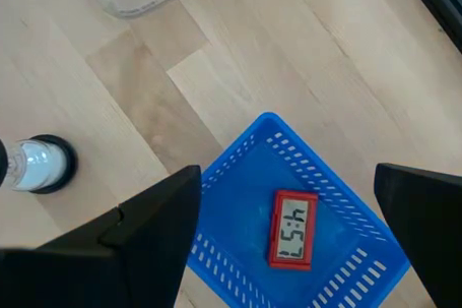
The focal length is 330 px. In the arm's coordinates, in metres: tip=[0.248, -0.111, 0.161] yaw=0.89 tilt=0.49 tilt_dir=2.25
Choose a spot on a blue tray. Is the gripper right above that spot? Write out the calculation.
Blue tray: pixel (241, 146)
Where the gripper would land: (251, 171)
Error right in the picture ≈ -0.010 m
Error up in the picture ≈ 0.019 m
Picture right, in the arm's axes = (cos(yaw), sin(yaw)) = (cos(0.89), sin(0.89)) = (0.629, 0.777)
Picture up, in the arm's axes = (-sin(yaw), cos(yaw)) = (-0.777, 0.629)
Move = error right × picture right + error up × picture up = -0.010 × (0.629, 0.777) + 0.019 × (-0.777, 0.629) = (-0.021, 0.004) m
Target = tip + move = (0.248, -0.111) + (-0.021, 0.004) = (0.227, -0.107) m
Length of the move = √((-0.021)² + 0.004²) = 0.021 m
Lined up (within 0.02 m)? 0.021 ≥ 0.02, so no
